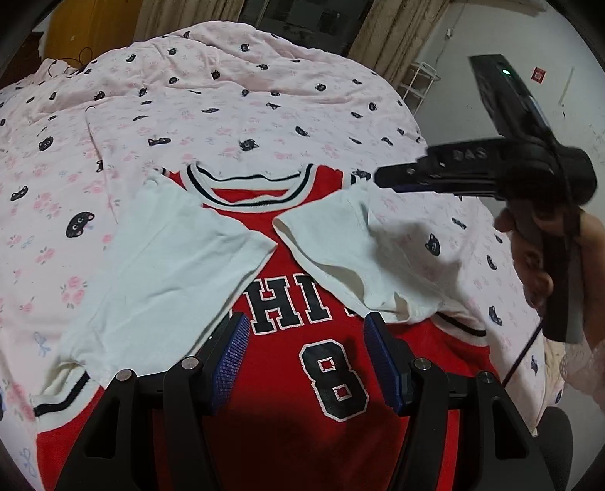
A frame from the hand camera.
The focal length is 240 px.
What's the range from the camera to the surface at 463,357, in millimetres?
About 152 millimetres.
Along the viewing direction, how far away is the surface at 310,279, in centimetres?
About 16.4 centimetres.
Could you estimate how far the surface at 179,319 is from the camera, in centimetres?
About 11.0 centimetres.
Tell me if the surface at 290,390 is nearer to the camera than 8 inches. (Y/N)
Y.
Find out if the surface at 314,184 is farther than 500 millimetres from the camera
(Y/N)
N.
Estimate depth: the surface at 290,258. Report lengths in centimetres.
About 17.0 centimetres.
